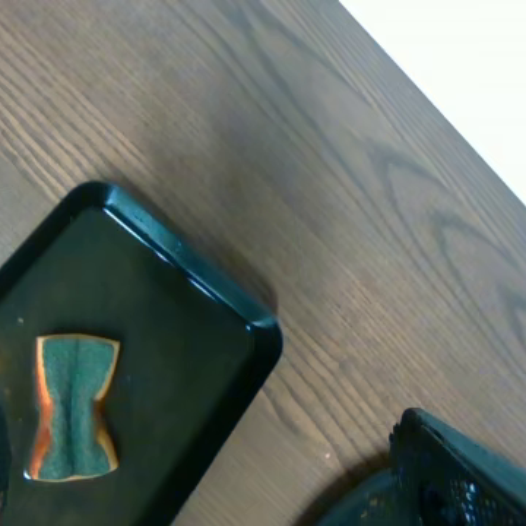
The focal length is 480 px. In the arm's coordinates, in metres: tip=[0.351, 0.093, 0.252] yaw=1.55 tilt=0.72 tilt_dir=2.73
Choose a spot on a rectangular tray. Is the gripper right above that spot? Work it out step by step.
Rectangular tray: pixel (103, 276)
Where the gripper would land: (87, 382)
Offset right in the picture ~ 0.009 m
Offset up in the picture ~ 0.075 m
Picture right, in the arm's axes = (cos(yaw), sin(yaw)) = (cos(1.55), sin(1.55)) = (0.021, 1.000)
Picture up, in the arm's axes = (-sin(yaw), cos(yaw)) = (-1.000, 0.021)
Move = offset right * picture right + offset up * picture up = 0.009 * (0.021, 1.000) + 0.075 * (-1.000, 0.021) = (-0.075, 0.011) m
Target = tip + move = (0.351, 0.093) + (-0.075, 0.011) = (0.276, 0.104) m
Length of the move = sqrt((-0.075)**2 + 0.011**2) = 0.076 m
Lined up (within 0.02 m)? 0.076 >= 0.02, so no
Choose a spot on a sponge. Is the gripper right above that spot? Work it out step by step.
Sponge: pixel (73, 455)
Where the gripper would land: (87, 382)
Offset right in the picture ~ -0.006 m
Offset up in the picture ~ -0.046 m
Picture right, in the arm's axes = (cos(yaw), sin(yaw)) = (cos(1.55), sin(1.55)) = (0.021, 1.000)
Picture up, in the arm's axes = (-sin(yaw), cos(yaw)) = (-1.000, 0.021)
Move = offset right * picture right + offset up * picture up = -0.006 * (0.021, 1.000) + (-0.046) * (-1.000, 0.021) = (0.046, -0.007) m
Target = tip + move = (0.351, 0.093) + (0.046, -0.007) = (0.397, 0.086) m
Length of the move = sqrt(0.046**2 + (-0.007)**2) = 0.047 m
Lined up (within 0.02 m)? 0.047 >= 0.02, so no
